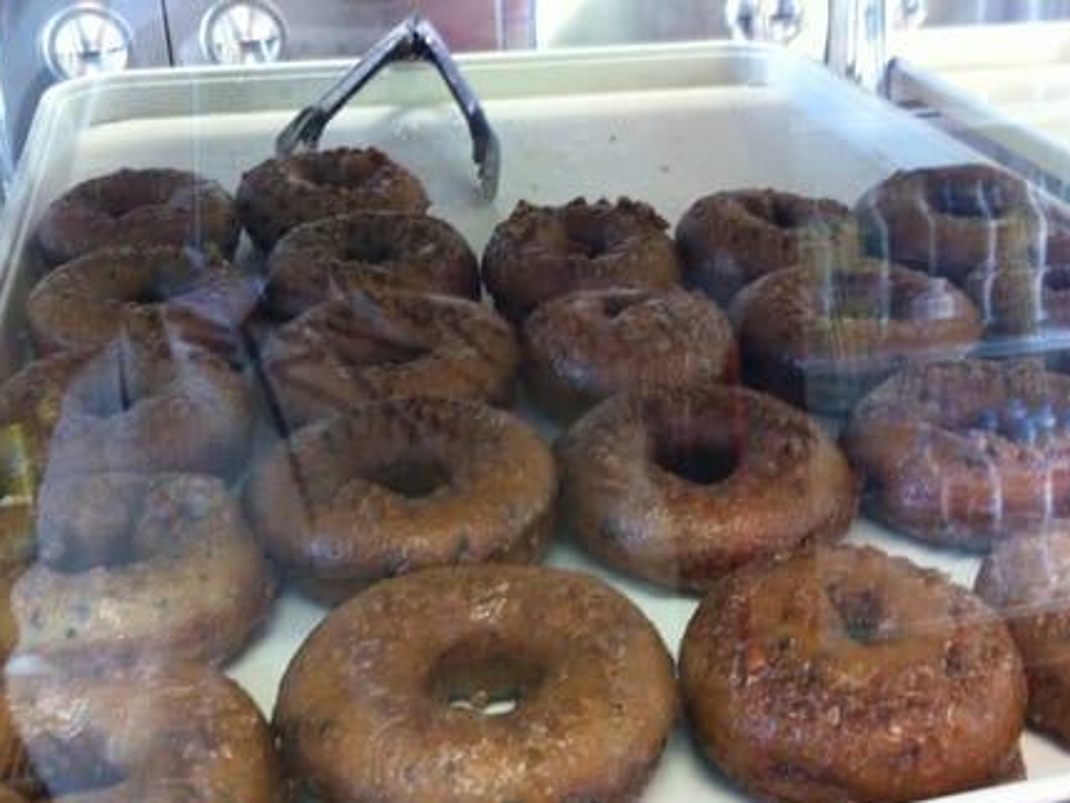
(1) Which sits further from the lens, the point at (682, 140) or the donut located at (480, 714)? Answer in a sentence.
Solution: Measured from the camera, the farther of the donut located at (480, 714) and the point at (682, 140) is the point at (682, 140).
(2) How long would a straight line from the metal tongs located at (372, 63) to the donut located at (480, 714) be? Answer in a sentence.
Solution: The straight-line distance between the metal tongs located at (372, 63) and the donut located at (480, 714) is 0.366 m.
(3) Do you think the point at (724, 684) or the metal tongs is closer to the camera? Answer in a sentence.
Solution: When the point at (724, 684) and the metal tongs are compared by distance to the camera, the closer is the point at (724, 684).
(4) Not the pixel distance, the real one: how far is the point at (255, 100) from the point at (724, 684)? Answer in a sentence.
Solution: Measured point to point, the point at (255, 100) and the point at (724, 684) are 0.421 m apart.
(5) If I drew a straight line from the point at (682, 140) to the point at (639, 278), how long would it be? Answer in a sentence.
Solution: The straight-line distance between the point at (682, 140) and the point at (639, 278) is 0.154 m.
(6) Estimate the distance from the camera to the point at (639, 278). Answer in a sentence.
Solution: Measured from the camera, the point at (639, 278) is 0.774 m away.
(7) Compute the depth of the point at (255, 100) in camera coordinates. Answer in a sentence.
Solution: The distance between the lens and the point at (255, 100) is 0.894 m.
